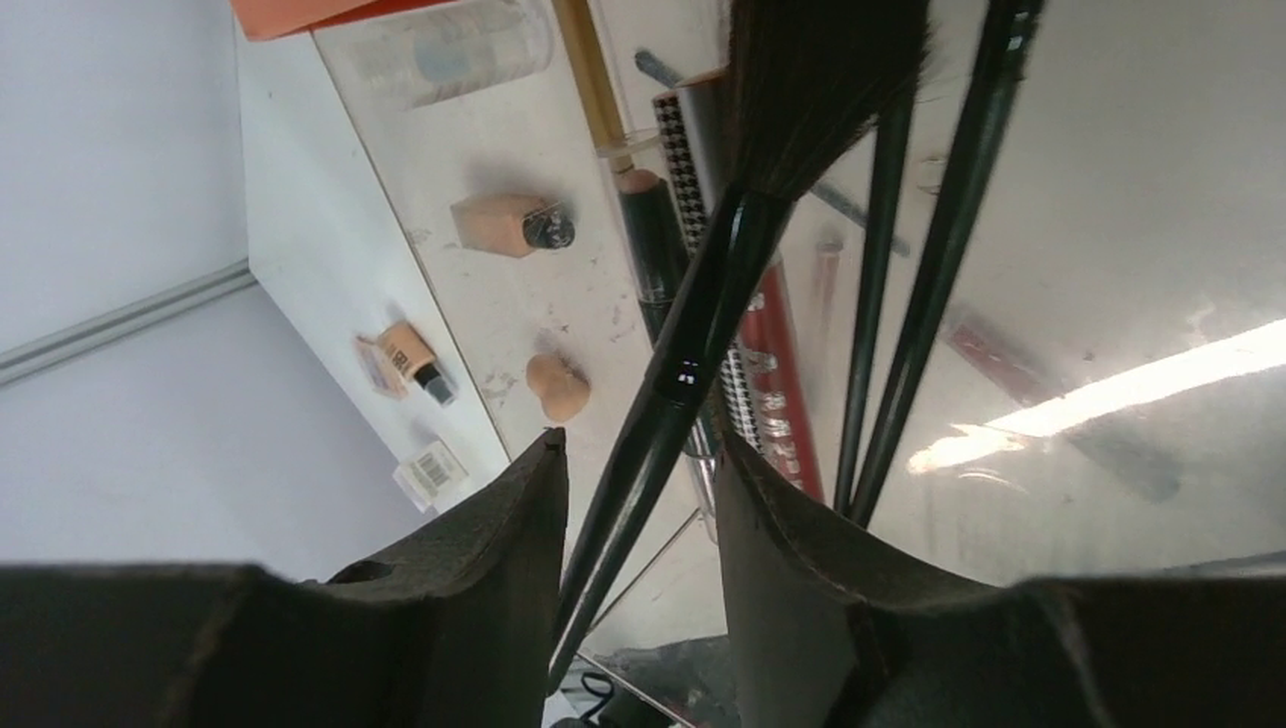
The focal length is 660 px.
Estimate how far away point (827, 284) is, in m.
0.317
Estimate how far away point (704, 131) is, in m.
0.121
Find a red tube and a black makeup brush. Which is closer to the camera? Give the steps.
Red tube: at (765, 322), depth ≈ 14.4 cm
Black makeup brush: at (824, 53), depth ≈ 10.3 cm
Comparison: 10.3 < 14.4
Answer: black makeup brush
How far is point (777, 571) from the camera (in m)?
0.079
